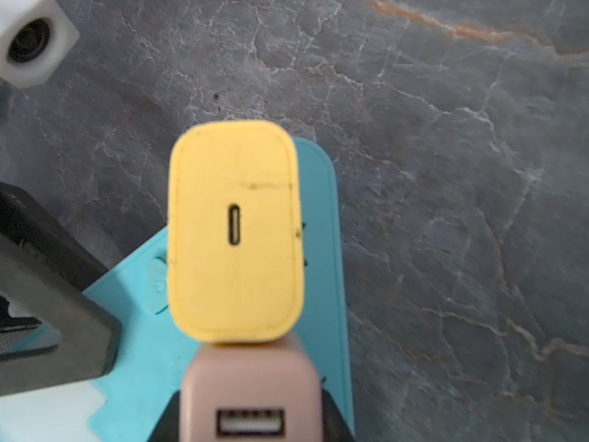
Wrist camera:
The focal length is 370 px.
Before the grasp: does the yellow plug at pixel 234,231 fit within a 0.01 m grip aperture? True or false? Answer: False.
